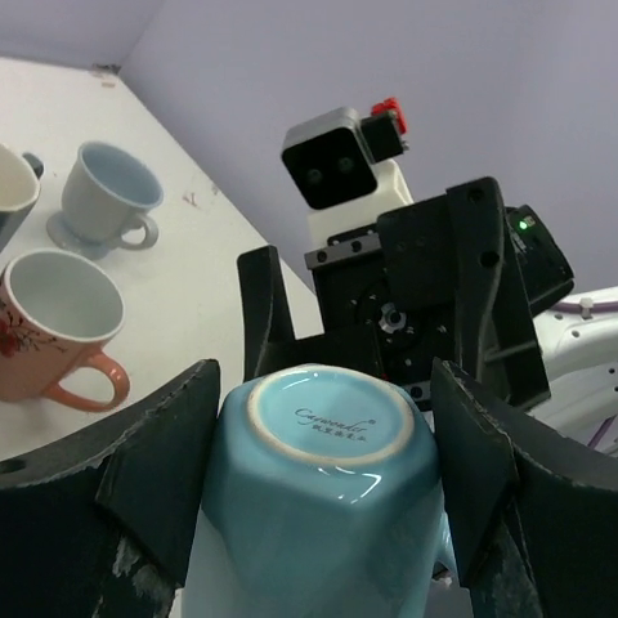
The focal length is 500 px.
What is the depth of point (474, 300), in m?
0.19
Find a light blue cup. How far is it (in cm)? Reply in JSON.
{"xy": [323, 522], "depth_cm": 11.1}
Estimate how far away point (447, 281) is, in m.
0.23
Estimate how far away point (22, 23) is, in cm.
64.2
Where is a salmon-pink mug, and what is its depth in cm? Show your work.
Pixel: (54, 309)
Opposite edges: (47, 397), (65, 251)
Apparent span = sqrt((65 - 47)^2 + (397 - 251)^2) = 147 px
Real span ≈ 11.1 cm
Depth = focal length * real span / apparent span = 500 * 11.1 / 147 = 37.8 cm
